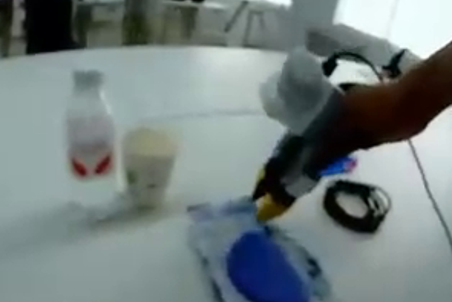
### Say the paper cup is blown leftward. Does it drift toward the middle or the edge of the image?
the edge

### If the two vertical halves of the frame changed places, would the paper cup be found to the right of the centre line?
yes

